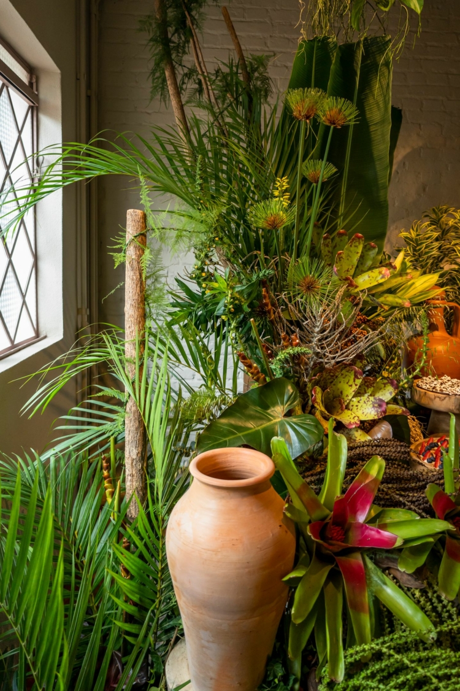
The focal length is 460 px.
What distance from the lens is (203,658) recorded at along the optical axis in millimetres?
810

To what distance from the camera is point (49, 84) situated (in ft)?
6.45

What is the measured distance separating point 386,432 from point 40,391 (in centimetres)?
92

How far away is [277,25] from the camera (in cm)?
252

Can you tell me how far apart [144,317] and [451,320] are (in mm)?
1539

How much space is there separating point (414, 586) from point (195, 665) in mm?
422

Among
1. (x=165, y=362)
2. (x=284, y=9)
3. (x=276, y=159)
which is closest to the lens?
(x=165, y=362)

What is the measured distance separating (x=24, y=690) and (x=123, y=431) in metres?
0.63

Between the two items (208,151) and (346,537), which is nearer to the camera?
(346,537)

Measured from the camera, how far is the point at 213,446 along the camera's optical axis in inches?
40.9

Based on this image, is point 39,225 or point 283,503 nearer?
point 283,503

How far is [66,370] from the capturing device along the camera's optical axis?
1086 millimetres

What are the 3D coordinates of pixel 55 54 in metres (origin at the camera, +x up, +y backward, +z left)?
(1.21, -1.90, 0.72)

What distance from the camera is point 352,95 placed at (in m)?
1.50

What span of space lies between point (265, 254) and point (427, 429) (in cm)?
87

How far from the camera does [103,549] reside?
3.52ft

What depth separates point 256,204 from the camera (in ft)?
3.92

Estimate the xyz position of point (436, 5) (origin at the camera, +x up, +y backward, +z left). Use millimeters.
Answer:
(1909, -2572, -1158)

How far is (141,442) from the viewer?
1116 millimetres

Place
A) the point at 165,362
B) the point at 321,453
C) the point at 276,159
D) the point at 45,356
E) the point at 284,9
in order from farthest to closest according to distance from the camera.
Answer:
the point at 284,9, the point at 45,356, the point at 276,159, the point at 321,453, the point at 165,362

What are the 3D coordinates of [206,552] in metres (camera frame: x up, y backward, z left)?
(-0.33, -0.73, 0.04)

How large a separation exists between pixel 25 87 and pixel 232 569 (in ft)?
6.32
